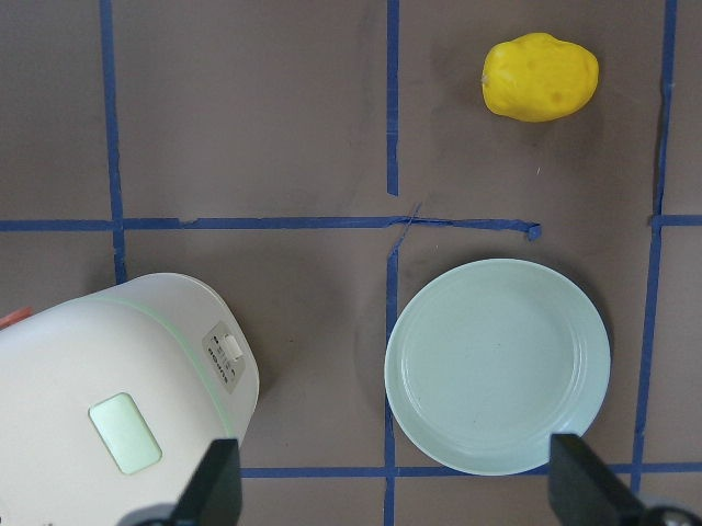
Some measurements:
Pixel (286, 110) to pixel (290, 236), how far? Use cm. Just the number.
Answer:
10.9
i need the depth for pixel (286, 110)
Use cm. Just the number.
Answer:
43.8
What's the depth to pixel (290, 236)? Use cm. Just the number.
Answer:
45.3
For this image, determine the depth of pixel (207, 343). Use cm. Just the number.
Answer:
34.8
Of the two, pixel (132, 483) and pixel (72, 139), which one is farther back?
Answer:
pixel (72, 139)
